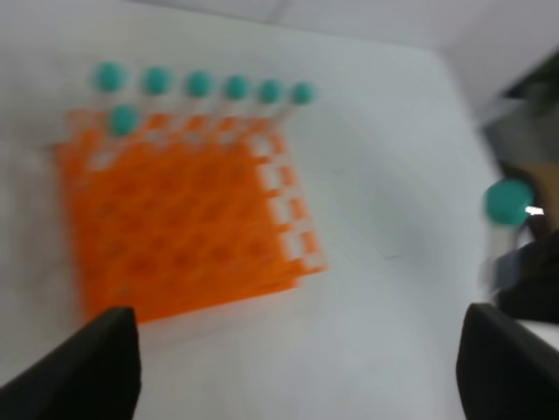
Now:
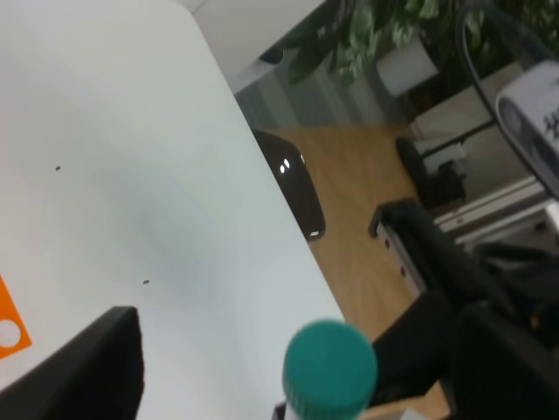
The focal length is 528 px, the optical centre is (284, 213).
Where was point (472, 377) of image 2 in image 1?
on the gripper
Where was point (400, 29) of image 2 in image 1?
out of view
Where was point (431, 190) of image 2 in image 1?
out of view
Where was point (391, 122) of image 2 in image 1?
out of view
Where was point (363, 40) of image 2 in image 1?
out of view
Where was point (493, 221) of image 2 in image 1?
out of view
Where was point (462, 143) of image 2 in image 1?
out of view
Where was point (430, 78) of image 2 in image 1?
out of view
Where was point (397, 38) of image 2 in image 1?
out of view
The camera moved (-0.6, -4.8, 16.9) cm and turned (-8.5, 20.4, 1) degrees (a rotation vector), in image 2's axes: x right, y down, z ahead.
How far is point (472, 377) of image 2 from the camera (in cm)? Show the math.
Same point in image 1: it moves with the camera, so can't triangulate
Depth by eye ~ 11.2 cm
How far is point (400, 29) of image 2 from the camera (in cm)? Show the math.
Same point in image 1: out of view, so can't triangulate
Depth by eye ~ 129.2 cm
